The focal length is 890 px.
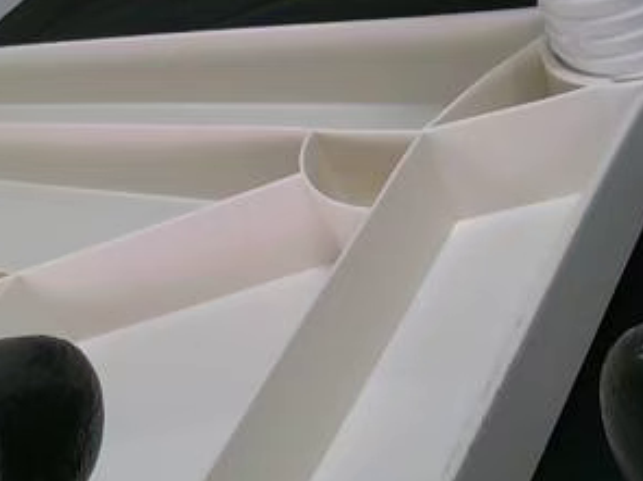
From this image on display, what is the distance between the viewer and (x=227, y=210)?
7.44 inches

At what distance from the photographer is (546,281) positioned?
130 mm

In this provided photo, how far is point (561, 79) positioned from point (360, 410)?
72mm

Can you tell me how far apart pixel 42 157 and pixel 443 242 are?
0.495 feet

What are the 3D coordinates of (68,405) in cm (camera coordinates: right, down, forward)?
(-2.7, 1.8, 9.2)

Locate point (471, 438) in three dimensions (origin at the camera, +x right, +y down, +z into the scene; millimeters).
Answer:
(19, 25, 109)

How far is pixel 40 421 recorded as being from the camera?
0.279 ft

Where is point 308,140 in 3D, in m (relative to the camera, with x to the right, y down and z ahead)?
(-0.003, -0.021, 0.195)

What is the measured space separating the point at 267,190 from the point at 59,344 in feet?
0.310

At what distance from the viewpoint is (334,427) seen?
6.15 inches

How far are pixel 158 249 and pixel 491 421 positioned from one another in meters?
0.102

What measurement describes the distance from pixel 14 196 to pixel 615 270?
20.0 cm

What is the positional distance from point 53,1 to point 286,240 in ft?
1.386

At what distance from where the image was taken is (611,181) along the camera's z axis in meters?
0.154

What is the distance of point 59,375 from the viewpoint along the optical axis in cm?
9.0

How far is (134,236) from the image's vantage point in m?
0.194

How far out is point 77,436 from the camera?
9.4 cm

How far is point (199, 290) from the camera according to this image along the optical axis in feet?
0.665
